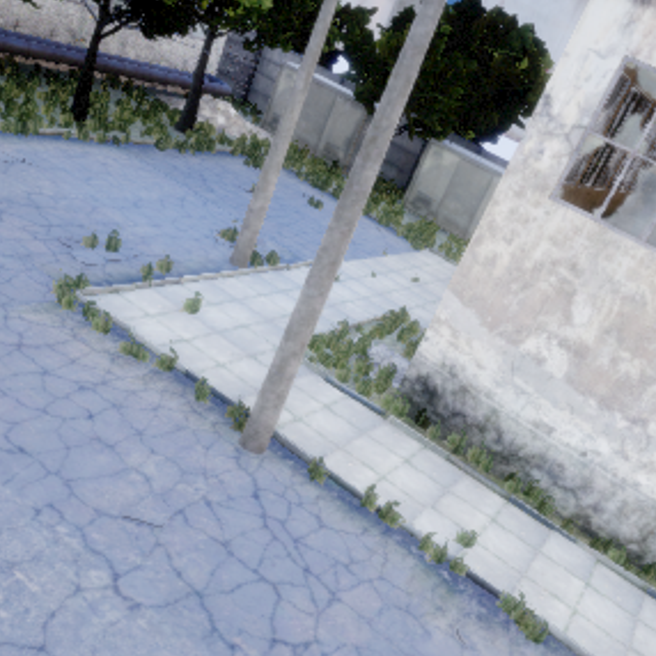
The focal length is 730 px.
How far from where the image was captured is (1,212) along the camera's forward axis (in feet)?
57.0

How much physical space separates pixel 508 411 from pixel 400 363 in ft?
13.8

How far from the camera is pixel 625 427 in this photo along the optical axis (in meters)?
13.6

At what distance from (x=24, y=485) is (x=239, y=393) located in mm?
4967

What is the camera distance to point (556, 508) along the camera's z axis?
46.4 ft

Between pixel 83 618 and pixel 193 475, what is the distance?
3306 mm

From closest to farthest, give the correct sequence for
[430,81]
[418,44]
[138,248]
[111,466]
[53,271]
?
1. [418,44]
2. [111,466]
3. [53,271]
4. [138,248]
5. [430,81]

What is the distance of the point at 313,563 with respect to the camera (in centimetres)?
1044

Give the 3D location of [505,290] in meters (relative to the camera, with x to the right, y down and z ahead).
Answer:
(3.53, -0.68, 14.40)

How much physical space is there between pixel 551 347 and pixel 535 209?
2.63 m

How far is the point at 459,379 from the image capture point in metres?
15.1

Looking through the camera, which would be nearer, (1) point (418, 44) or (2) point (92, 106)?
(1) point (418, 44)

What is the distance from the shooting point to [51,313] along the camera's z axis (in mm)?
14119

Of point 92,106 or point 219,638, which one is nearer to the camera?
point 219,638

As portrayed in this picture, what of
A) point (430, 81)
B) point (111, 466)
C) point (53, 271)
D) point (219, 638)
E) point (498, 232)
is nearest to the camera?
point (219, 638)

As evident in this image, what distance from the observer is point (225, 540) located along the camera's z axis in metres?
10.2

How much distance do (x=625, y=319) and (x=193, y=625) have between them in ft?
30.4

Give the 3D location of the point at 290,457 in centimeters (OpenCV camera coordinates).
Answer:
(-64, 231, 1272)

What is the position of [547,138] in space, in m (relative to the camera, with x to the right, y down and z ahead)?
(4.05, -3.40, 13.64)

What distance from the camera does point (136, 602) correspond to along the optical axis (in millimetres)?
8652

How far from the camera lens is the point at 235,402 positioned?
44.0ft

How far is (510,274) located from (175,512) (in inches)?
310

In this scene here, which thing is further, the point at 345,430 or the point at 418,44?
the point at 345,430
